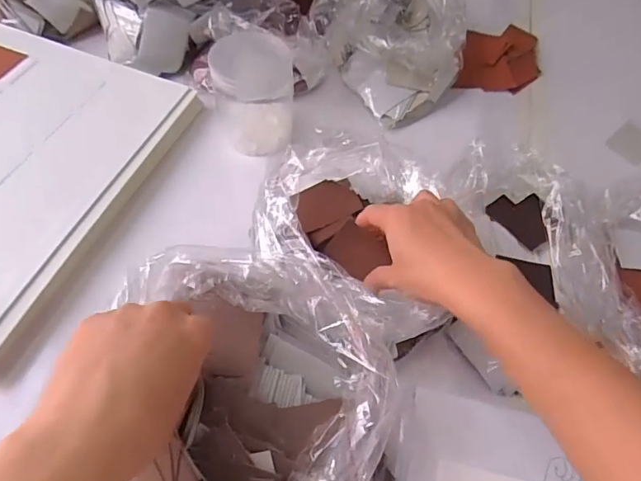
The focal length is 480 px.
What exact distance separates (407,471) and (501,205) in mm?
315

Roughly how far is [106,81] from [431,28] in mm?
428

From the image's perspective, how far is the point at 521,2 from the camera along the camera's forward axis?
0.75 metres

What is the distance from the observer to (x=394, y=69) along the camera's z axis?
22.57 inches

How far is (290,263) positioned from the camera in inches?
14.93

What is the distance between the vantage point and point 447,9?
2.066 feet

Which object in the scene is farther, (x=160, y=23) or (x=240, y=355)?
(x=160, y=23)

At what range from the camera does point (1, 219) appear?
44.2 centimetres

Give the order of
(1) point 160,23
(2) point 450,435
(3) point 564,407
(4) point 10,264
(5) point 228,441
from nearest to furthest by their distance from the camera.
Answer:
(3) point 564,407
(5) point 228,441
(2) point 450,435
(4) point 10,264
(1) point 160,23

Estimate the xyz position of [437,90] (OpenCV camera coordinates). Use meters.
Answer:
(0.145, -0.185, 0.582)

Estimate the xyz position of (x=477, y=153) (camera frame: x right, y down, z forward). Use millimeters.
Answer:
(159, -87, 474)

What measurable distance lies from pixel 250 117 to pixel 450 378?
360mm

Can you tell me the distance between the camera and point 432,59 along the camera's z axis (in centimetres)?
56.4

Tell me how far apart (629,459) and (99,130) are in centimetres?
51.3

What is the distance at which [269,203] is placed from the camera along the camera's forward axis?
420 mm

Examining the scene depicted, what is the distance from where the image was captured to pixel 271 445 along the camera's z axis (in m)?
0.33

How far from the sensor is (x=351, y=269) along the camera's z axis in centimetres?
43.7

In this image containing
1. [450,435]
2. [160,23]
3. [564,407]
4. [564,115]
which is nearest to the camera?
[564,407]

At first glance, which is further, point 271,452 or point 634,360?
point 634,360

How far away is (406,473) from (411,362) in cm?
8.6

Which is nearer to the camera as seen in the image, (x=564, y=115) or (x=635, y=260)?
(x=635, y=260)

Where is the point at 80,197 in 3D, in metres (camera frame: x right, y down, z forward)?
(-0.226, -0.041, 0.466)

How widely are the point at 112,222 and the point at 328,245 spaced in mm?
215
